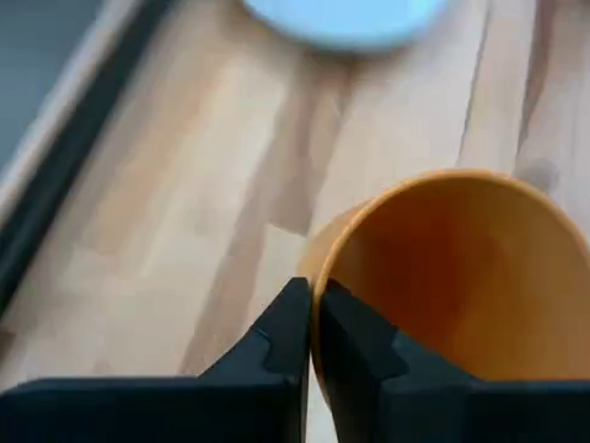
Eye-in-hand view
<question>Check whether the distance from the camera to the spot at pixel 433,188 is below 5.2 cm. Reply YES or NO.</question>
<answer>NO</answer>
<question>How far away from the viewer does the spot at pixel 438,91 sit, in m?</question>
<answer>0.320 m</answer>
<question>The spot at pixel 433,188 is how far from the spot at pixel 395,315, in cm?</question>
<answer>5.7 cm</answer>
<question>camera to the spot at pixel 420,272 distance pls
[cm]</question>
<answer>14.7 cm</answer>
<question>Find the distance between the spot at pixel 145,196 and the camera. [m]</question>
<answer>0.251 m</answer>
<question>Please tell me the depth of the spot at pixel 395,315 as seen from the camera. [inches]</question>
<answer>6.0 in</answer>
